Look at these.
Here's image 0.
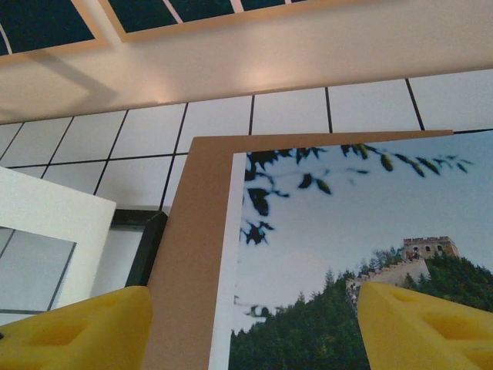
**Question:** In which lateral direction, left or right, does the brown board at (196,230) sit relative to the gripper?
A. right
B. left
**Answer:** B

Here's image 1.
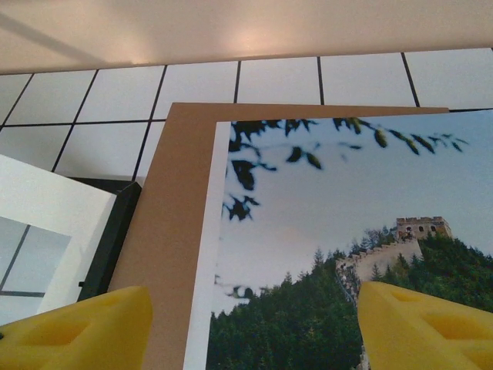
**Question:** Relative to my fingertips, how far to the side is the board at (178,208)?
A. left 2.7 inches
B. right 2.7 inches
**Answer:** A

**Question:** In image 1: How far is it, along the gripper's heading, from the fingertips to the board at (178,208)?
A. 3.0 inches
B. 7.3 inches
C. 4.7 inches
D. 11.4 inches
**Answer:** B

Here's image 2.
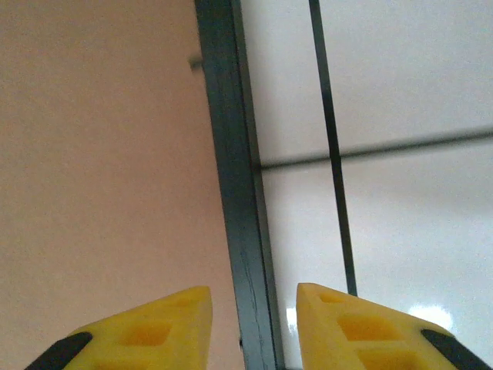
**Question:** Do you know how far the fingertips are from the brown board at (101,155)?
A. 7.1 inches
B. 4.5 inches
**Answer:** B

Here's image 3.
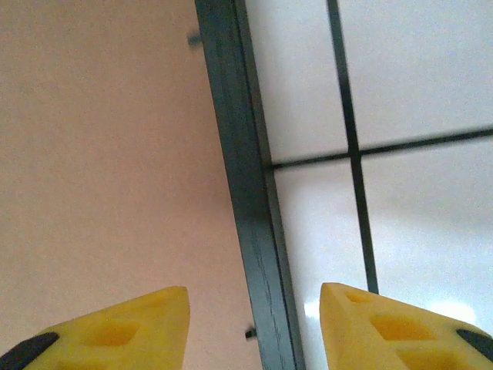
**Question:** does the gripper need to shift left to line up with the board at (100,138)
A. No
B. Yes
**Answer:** B

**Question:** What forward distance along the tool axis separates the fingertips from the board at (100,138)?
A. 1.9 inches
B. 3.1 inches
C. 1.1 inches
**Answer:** B

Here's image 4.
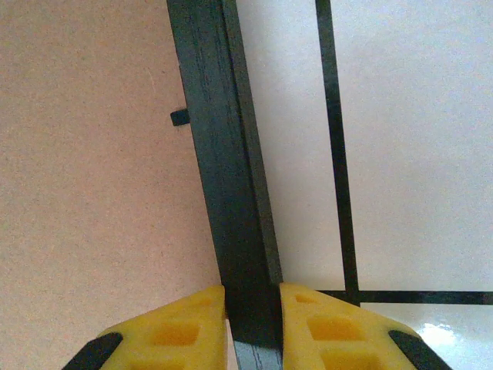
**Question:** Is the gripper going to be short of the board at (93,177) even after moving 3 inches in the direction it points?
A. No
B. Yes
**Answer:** A

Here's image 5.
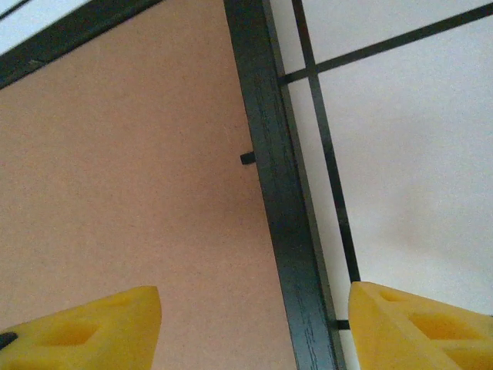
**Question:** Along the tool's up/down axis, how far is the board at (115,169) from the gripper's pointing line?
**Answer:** up 0.4 inches

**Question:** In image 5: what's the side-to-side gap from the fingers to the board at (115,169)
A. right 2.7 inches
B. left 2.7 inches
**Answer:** B

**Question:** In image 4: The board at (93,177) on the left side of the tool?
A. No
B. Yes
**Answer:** B

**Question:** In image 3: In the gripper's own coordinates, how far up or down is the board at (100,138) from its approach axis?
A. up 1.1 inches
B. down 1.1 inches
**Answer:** A

